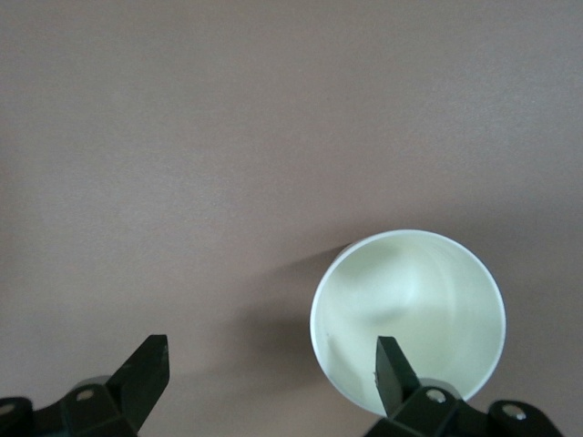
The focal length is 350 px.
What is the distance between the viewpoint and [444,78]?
0.218 metres

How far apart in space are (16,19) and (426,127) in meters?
0.270

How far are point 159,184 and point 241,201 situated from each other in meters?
0.054

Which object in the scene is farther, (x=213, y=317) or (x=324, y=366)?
(x=213, y=317)

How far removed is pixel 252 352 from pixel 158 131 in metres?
0.154

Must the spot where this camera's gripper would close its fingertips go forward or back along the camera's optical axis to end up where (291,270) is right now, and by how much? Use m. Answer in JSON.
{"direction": "forward", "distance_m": 0.060}

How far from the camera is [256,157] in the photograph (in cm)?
22.3

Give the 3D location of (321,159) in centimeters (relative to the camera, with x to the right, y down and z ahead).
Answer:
(1.7, -3.9, 22.2)

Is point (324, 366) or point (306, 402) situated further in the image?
point (306, 402)

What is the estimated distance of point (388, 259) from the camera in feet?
0.719

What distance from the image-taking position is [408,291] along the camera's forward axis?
0.219 m

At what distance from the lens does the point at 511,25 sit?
0.216 m

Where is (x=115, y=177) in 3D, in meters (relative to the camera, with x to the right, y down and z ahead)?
(-0.115, -0.029, 0.226)

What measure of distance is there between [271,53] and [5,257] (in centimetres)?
21.8

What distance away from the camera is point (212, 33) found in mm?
222

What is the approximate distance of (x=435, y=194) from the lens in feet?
0.722

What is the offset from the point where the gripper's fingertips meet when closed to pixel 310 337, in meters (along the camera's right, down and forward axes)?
(0.020, 0.011, 0.061)

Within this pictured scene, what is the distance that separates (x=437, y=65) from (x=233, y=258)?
0.176m

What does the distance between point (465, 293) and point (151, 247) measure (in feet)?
0.604

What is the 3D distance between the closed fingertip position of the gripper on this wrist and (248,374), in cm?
7.4

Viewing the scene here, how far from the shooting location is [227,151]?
22.3 cm

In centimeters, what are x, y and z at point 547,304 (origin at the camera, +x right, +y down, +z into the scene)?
(15.9, 5.2, 22.0)

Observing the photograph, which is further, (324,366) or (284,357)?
(284,357)

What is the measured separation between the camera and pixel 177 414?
22.9 centimetres

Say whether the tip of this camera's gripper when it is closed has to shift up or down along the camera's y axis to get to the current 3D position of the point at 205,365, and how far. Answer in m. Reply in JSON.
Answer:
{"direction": "down", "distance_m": 0.030}
